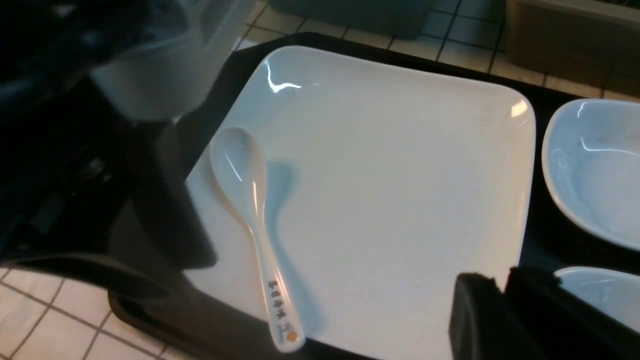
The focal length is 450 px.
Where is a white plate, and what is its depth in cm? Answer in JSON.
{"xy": [396, 143], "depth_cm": 37.7}
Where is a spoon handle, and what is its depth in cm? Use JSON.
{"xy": [285, 325], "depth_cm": 29.5}
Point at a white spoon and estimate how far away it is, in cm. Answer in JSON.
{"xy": [238, 164], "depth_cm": 37.0}
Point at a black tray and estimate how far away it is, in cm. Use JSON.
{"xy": [198, 324], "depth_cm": 30.6}
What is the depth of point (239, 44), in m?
0.462
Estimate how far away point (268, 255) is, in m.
0.329
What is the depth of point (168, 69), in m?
0.097
